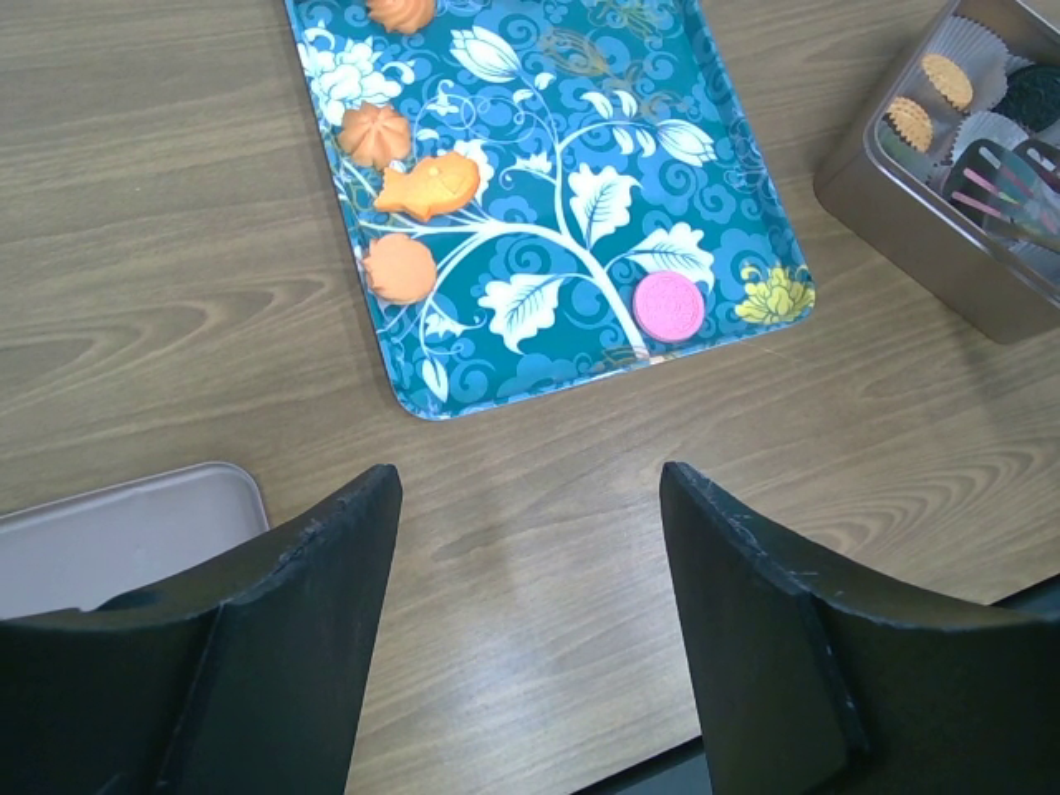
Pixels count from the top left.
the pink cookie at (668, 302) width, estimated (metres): 0.044
